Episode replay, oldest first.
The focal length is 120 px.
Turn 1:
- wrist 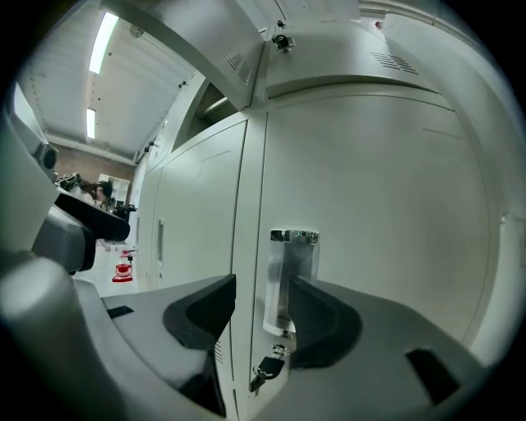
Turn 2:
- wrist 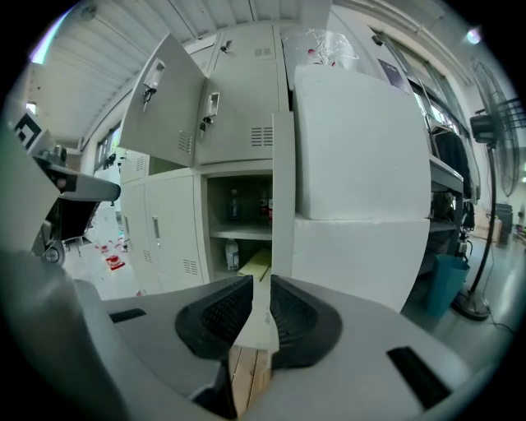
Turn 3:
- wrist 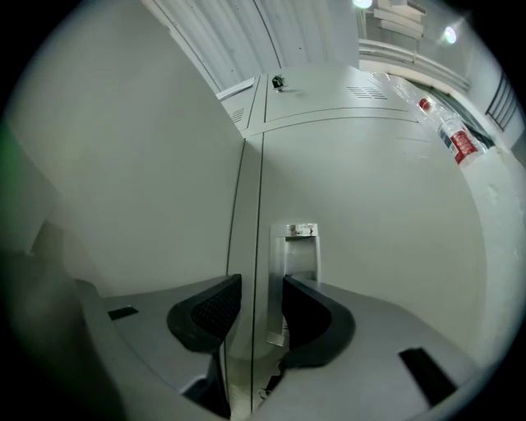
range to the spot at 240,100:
25.8 centimetres.
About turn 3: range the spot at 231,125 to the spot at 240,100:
20.8 centimetres.
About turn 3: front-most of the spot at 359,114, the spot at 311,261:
The spot at 311,261.
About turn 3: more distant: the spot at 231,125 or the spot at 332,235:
The spot at 231,125.
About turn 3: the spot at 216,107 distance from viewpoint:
11.9 centimetres.
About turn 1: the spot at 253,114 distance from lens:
14.1 centimetres.
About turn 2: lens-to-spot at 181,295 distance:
6.4 centimetres.
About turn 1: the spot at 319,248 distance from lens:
9.1 centimetres.
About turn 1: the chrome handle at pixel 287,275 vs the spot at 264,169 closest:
The chrome handle at pixel 287,275.
